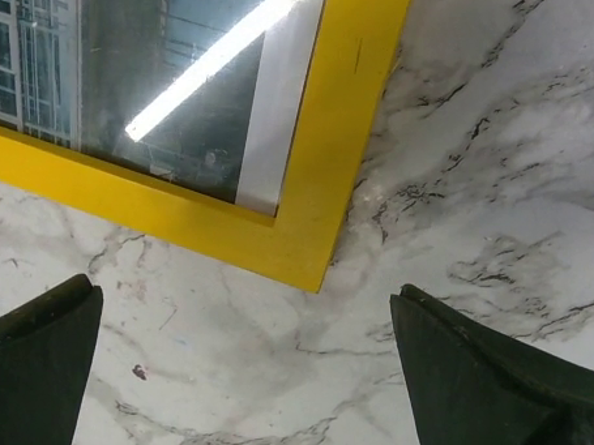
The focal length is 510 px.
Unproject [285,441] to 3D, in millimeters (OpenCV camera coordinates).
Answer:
(-6, 105, 243)

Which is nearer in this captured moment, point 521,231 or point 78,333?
point 78,333

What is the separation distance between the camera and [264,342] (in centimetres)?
21.6

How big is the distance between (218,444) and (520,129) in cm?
20.5

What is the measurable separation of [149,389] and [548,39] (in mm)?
225

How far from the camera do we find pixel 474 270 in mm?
175

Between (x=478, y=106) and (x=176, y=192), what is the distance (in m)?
0.098

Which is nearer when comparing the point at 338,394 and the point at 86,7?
the point at 86,7

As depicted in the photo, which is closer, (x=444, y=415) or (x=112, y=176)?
(x=444, y=415)

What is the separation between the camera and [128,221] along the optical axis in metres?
0.179

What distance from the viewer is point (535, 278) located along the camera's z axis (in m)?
0.171

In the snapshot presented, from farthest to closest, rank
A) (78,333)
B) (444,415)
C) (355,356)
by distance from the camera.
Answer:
1. (355,356)
2. (78,333)
3. (444,415)

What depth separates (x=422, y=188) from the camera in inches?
6.57

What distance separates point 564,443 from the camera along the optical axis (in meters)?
0.066

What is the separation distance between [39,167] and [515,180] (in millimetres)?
160

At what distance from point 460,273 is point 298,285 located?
0.181ft

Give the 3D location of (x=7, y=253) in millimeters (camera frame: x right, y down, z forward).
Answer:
(-139, 15, 235)

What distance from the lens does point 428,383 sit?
0.116 m

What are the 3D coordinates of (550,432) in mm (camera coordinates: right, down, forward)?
(34, 28, 69)

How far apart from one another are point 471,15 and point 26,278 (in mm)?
220

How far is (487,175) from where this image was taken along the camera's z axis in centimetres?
15.9

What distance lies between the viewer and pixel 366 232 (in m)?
0.180

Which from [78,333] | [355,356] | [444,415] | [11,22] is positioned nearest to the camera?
[444,415]
